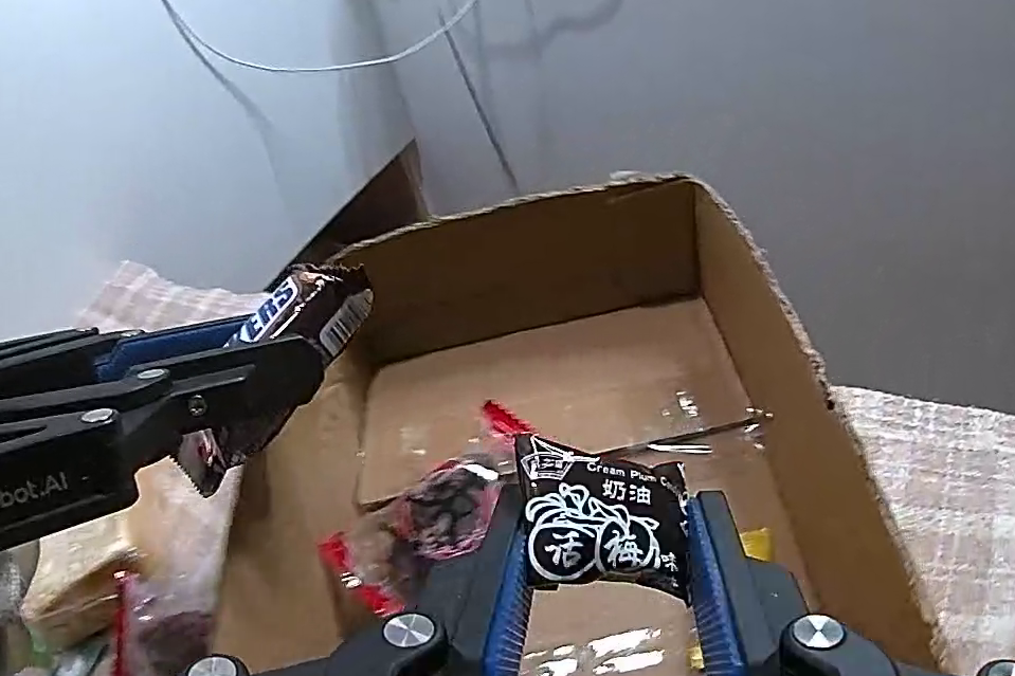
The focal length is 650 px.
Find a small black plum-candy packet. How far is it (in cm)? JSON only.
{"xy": [602, 527], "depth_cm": 10.8}
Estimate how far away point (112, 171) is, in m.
0.401
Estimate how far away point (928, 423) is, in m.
0.220
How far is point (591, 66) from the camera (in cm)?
59.6
